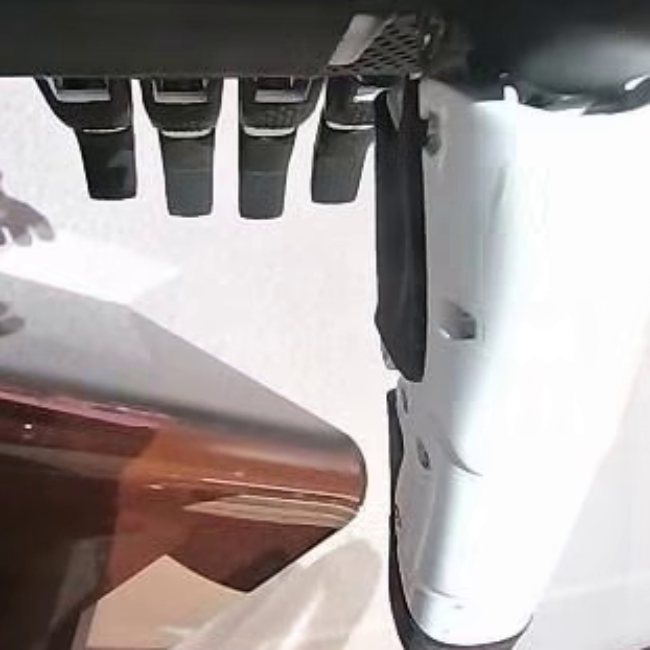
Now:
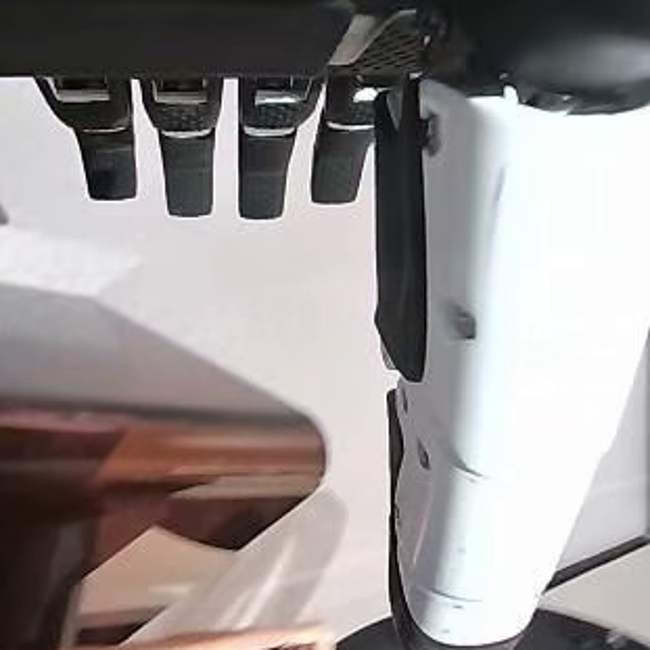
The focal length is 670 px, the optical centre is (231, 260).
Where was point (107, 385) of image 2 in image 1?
[125, 377]
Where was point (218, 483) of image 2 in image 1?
[241, 500]
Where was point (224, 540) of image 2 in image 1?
[244, 571]
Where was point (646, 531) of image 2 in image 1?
out of view
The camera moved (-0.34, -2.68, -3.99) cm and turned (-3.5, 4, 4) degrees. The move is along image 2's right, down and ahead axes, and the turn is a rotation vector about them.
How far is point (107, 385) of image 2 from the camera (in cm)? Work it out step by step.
Same point in image 1: (125, 377)
Lens distortion: small
Corrected for the turn = (125, 377) rotated by (3.5, -4, -4) degrees = (85, 345)
Parallax in y = 345 − 385 = -40 px
Pixels from centre = 345 − 260 = 85 px
Depth = (focal length × move down − pixels from centre × move ahead) ÷ parallax = (670 × (-2.68) − 85 × (-3.99)) ÷ (-40) = (-1795.6 − (-339.15)) ÷ (-40) = -1456.45 ÷ (-40) = 36.4 cm
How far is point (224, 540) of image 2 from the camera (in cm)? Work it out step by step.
Same point in image 1: (244, 571)
Lens distortion: small
Corrected for the turn = (244, 571) rotated by (3.5, -4, -4) degrees = (217, 523)
Parallax in y = 523 − 540 = -17 px
Pixels from centre = 523 − 260 = 263 px
Depth = (focal length × move down − pixels from centre × move ahead) ÷ parallax = (670 × (-2.68) − 263 × (-3.99)) ÷ (-17) = (-1795.6 − (-1049.37)) ÷ (-17) = -746.23 ÷ (-17) = 43.9 cm
